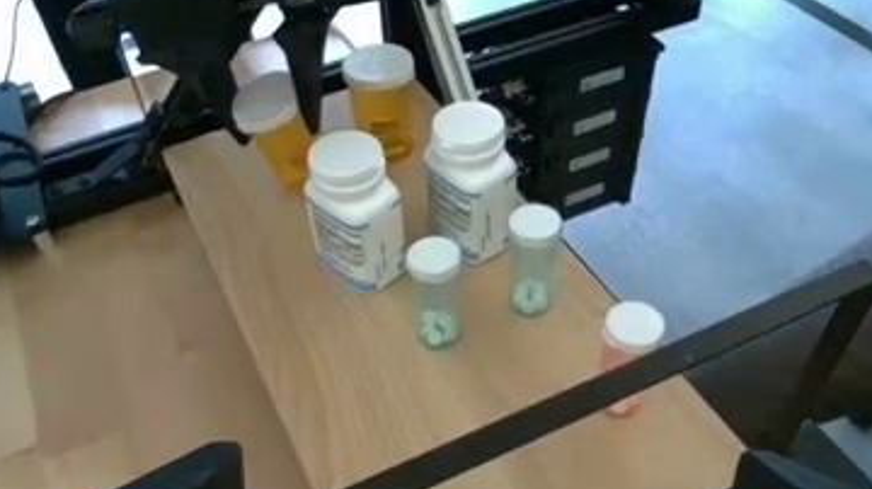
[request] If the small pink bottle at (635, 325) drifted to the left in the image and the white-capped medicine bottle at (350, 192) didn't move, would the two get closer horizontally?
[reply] yes
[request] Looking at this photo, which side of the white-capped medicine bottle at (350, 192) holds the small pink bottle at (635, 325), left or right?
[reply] right
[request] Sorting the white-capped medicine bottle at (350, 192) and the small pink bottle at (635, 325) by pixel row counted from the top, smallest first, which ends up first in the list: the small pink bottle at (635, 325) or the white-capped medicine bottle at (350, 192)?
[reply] the white-capped medicine bottle
